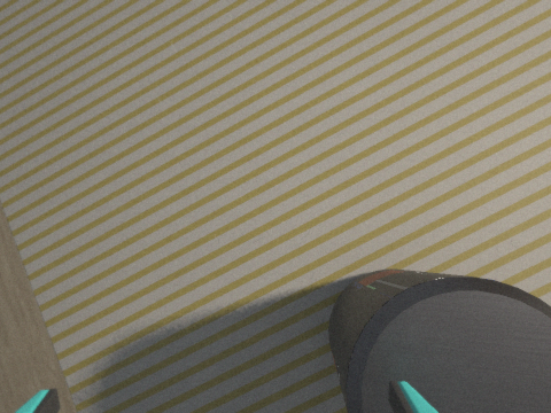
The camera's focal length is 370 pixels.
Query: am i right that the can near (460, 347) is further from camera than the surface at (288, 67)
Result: No.
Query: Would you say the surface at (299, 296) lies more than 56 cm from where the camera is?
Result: No.
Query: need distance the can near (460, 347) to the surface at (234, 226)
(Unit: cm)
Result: 15.0 cm.
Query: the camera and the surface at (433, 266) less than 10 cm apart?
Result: No.
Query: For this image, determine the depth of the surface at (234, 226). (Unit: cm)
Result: 23.6 cm.
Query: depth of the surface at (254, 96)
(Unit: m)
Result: 0.248 m.
